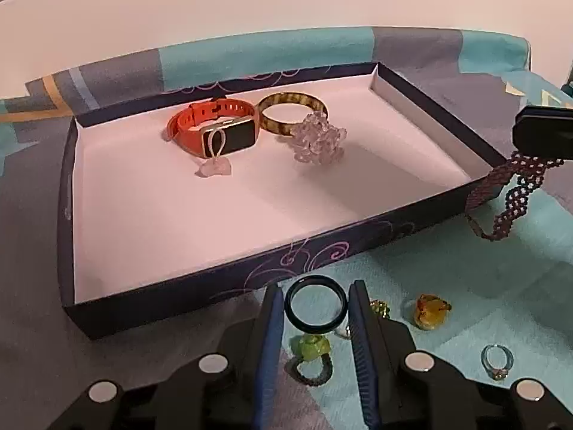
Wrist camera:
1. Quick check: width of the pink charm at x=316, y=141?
Approximately 39 mm.
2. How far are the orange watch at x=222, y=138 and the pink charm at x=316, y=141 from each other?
Approximately 69 mm.
